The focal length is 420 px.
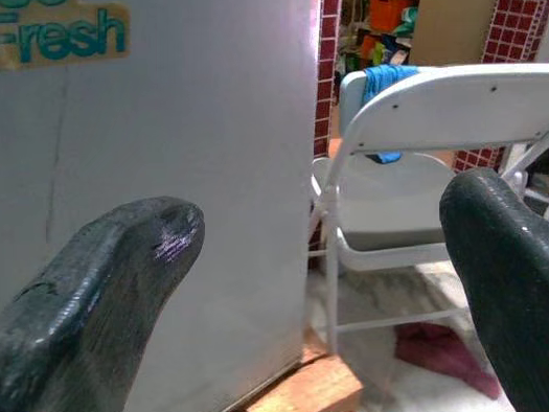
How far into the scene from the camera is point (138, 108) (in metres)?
0.38

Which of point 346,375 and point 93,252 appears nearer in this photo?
point 93,252

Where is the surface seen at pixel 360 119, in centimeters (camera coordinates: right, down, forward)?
(13.3, -13.5, 65.0)

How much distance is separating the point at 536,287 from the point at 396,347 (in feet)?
3.62

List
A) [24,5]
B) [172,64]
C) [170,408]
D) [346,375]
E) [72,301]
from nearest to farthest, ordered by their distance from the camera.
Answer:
[72,301]
[24,5]
[172,64]
[170,408]
[346,375]

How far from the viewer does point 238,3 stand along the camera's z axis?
0.40 meters

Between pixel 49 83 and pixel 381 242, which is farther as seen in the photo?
pixel 381 242

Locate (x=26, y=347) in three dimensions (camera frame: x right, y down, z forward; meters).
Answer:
(-0.032, 0.018, 0.056)

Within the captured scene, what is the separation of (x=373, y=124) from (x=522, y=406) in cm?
61.2

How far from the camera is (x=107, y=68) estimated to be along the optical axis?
35.2 centimetres

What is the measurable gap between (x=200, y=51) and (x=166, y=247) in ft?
1.16

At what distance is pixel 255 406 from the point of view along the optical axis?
78.1 centimetres

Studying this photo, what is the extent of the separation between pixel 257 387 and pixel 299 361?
0.325 feet

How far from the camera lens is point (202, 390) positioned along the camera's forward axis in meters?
0.66

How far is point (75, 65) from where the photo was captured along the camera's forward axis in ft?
1.10

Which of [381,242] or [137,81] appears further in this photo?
[381,242]

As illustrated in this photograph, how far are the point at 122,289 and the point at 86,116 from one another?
33.5 centimetres

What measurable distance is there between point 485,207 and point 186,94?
367 mm

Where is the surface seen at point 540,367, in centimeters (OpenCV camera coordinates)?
(4.2, 2.5, 6.6)

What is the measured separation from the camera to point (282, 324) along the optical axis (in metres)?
0.72

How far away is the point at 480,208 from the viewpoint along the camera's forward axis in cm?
8.5

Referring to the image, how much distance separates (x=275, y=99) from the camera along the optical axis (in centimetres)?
48.3

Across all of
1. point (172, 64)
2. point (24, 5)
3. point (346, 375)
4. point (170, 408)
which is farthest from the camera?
point (346, 375)
